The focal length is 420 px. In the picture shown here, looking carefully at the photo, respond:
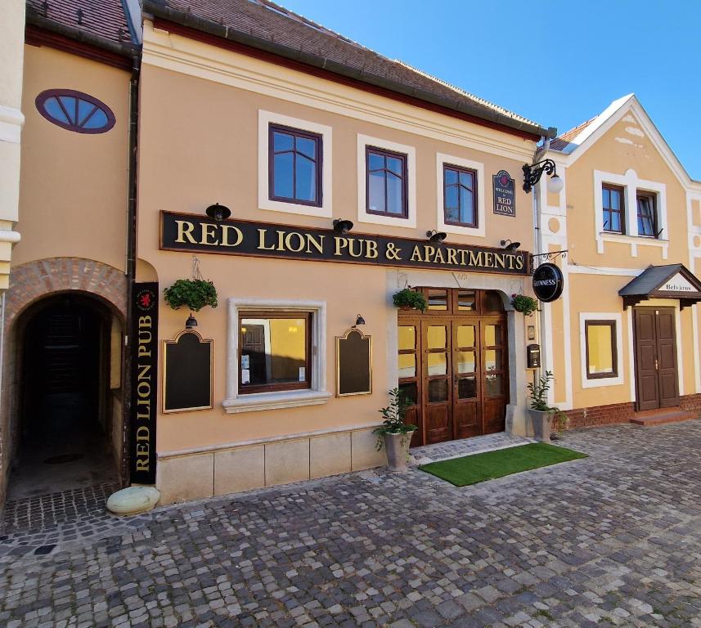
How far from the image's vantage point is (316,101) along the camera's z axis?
691 cm

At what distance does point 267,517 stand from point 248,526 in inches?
12.1

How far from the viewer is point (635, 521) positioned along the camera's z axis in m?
5.18

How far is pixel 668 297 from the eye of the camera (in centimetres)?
1042

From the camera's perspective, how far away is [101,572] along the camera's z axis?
159 inches

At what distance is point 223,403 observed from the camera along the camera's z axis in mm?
5953

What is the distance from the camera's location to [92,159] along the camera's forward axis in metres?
5.63

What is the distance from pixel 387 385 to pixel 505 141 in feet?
19.0

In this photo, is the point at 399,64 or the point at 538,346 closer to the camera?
the point at 538,346

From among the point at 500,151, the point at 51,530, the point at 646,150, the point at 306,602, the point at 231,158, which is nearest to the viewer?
the point at 306,602

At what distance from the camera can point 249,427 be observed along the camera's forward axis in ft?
20.3

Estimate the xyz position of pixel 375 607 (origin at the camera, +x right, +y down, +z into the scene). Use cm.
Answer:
(21, 250, 360)

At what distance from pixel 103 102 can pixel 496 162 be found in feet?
23.4

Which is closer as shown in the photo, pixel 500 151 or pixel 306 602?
pixel 306 602

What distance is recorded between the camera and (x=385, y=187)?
768cm

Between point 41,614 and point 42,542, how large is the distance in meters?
1.40

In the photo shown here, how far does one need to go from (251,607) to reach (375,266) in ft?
16.9

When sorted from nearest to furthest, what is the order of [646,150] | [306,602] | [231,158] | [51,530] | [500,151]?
[306,602] → [51,530] → [231,158] → [500,151] → [646,150]

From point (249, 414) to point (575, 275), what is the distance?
8.07 metres

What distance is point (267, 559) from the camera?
4.32m

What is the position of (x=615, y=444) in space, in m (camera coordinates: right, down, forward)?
(5.35, 2.63, 8.52)

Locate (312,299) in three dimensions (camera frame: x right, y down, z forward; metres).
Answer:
(-0.61, -0.23, 6.76)

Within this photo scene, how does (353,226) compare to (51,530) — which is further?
(353,226)
